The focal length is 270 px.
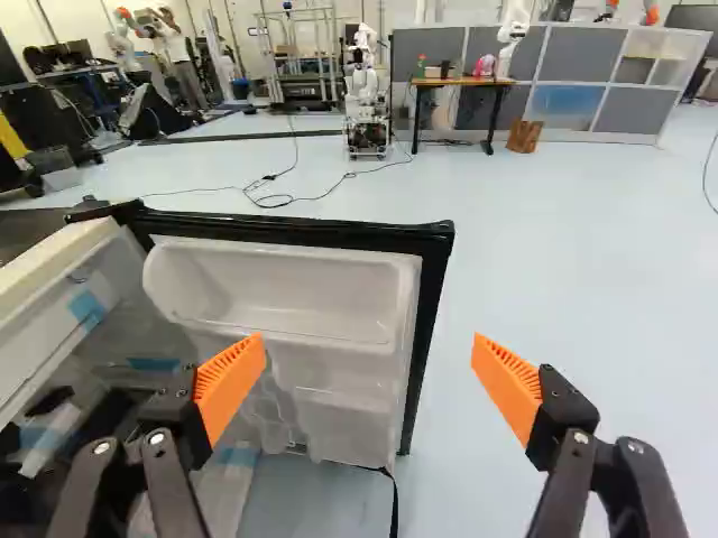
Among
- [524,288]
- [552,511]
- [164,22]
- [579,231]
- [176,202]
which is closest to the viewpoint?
[552,511]

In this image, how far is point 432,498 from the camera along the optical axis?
0.756 metres

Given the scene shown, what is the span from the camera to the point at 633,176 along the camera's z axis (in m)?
2.552

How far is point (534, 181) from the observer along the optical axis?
98.83 inches

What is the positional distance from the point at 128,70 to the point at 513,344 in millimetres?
6897

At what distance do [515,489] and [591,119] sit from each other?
4.161 meters

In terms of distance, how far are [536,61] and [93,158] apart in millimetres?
5452

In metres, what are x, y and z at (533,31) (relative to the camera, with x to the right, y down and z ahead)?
(1.731, -2.639, 2.762)

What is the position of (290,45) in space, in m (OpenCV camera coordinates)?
(-1.541, -4.509, 5.063)

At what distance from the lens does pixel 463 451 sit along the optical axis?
33.25 inches

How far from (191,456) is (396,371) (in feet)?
1.173

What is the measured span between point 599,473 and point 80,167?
511.1cm

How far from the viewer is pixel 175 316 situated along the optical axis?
1.352ft

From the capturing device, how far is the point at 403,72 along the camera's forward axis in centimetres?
314.1

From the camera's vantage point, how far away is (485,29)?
9.264 ft

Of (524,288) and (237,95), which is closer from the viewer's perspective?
(524,288)

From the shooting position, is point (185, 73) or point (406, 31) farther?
point (185, 73)

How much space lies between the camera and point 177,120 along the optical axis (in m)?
4.348

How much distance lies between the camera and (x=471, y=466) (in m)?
0.812

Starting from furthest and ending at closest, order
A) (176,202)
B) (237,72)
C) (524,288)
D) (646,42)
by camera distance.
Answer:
(237,72) → (646,42) → (176,202) → (524,288)

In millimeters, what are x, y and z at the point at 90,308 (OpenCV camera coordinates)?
(-460, 47, 429)

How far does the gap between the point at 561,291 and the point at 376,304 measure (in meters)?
1.397
